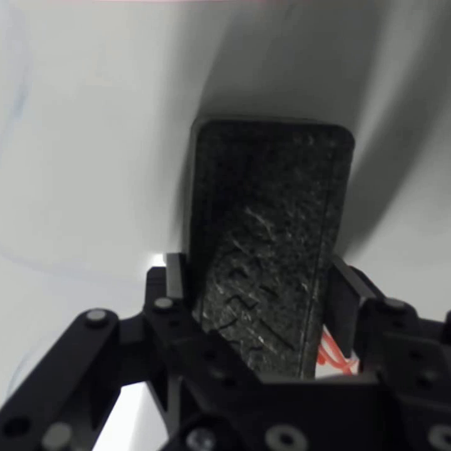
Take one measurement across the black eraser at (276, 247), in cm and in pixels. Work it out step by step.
Physical size ≈ 4.9 cm
Endpoints: (188, 238), (331, 254)
Size in the image = sqrt((331 - 188)^2 + (254 - 238)^2) = 144 px
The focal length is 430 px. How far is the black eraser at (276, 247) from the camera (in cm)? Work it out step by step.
Distance = focal length * physical size / size in the image = 430 * 4.9 / 144 = 14.6 cm
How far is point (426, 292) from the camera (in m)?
0.175
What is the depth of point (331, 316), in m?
0.152
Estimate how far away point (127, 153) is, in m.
0.169
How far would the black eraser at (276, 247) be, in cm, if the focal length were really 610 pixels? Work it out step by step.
Distance = focal length * physical size / size in the image = 610 * 4.9 / 144 = 20.8 cm
